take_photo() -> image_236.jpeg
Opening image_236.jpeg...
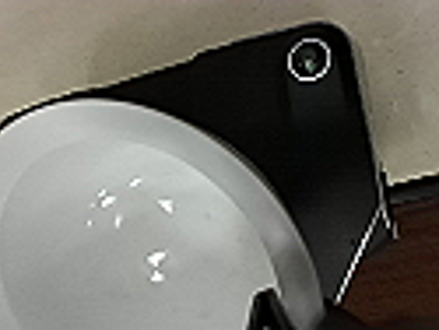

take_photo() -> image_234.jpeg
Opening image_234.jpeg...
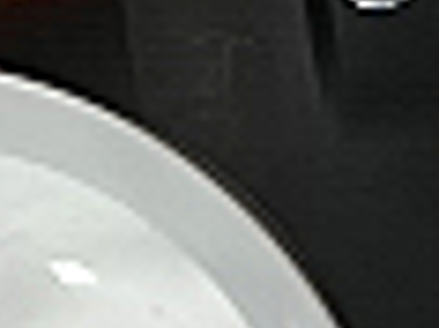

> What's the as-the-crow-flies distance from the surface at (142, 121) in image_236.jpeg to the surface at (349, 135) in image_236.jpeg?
About 297mm.
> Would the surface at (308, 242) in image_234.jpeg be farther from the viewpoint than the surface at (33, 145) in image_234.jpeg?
yes
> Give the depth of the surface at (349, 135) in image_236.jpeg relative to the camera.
Looks like 384mm.
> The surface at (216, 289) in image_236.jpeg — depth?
Roughly 157mm from the viewpoint.
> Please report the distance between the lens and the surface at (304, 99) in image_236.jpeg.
That's 403mm.
